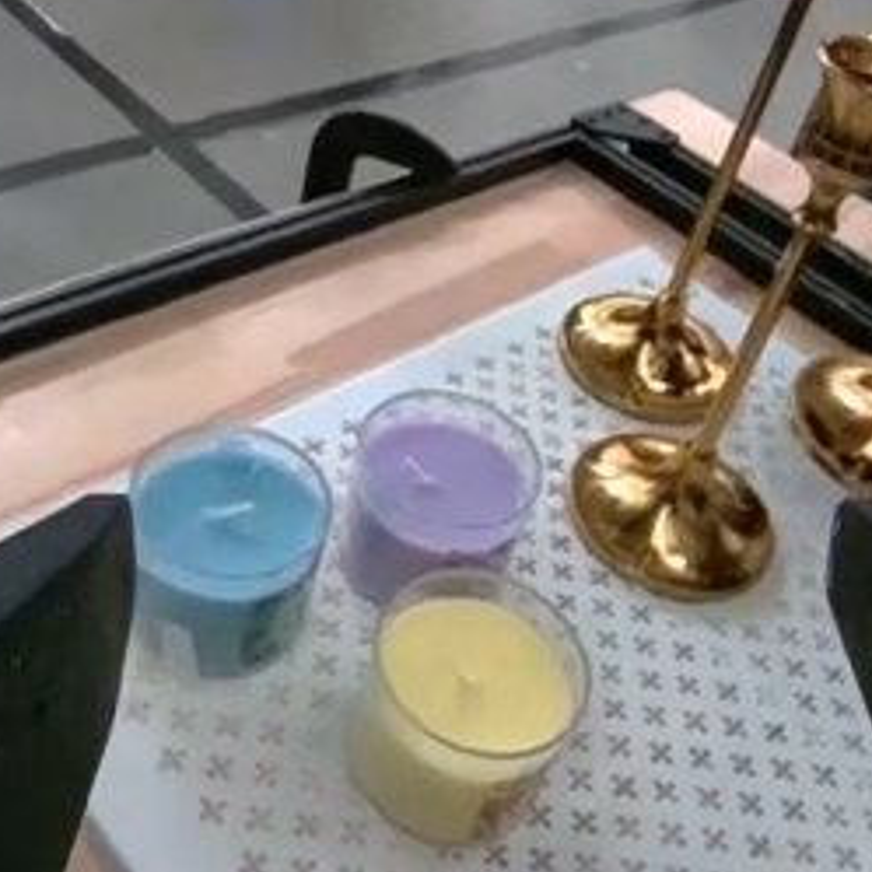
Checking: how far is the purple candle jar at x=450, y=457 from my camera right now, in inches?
I'd estimate 12.4in.

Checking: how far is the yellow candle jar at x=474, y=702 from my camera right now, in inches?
I'd estimate 10.0in.

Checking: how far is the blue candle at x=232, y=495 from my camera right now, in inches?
I'd estimate 11.4in.

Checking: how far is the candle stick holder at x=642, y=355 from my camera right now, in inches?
I'd estimate 16.2in.

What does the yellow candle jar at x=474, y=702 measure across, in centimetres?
That'd be about 4.6cm.

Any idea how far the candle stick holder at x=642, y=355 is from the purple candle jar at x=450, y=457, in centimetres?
Close to 12.6cm.

